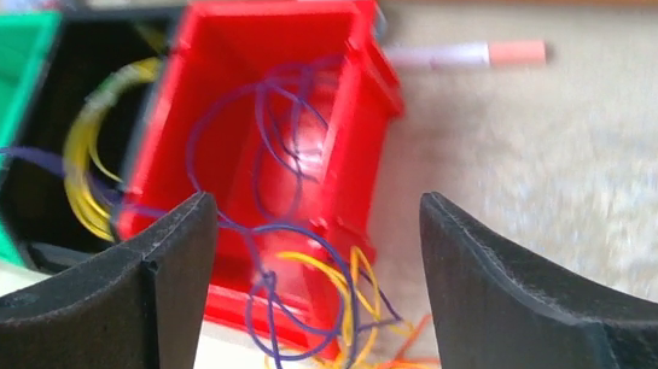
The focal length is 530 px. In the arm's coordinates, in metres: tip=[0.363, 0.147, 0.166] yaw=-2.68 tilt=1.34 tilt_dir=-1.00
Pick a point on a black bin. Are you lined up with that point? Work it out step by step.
Black bin: pixel (100, 44)
Going straight down, the gripper lands at: (443, 285)
Gap right in the image: about -0.216 m
Gap up in the image: about 0.176 m
Image right, in the arm's axes = (cos(yaw), sin(yaw)) = (cos(-2.68), sin(-2.68)) = (-0.895, -0.445)
Image up, in the arm's axes = (-sin(yaw), cos(yaw)) = (0.445, -0.895)
Move = gap right * image right + gap up * image up = -0.216 * (-0.895, -0.445) + 0.176 * (0.445, -0.895) = (0.272, -0.061) m
Goal = tip + move = (0.363, 0.147) + (0.272, -0.061) = (0.635, 0.086) m
Distance to move = sqrt(0.272^2 + (-0.061)^2) = 0.279 m
Lined up (within 0.02 m)? 0.279 >= 0.02, so no
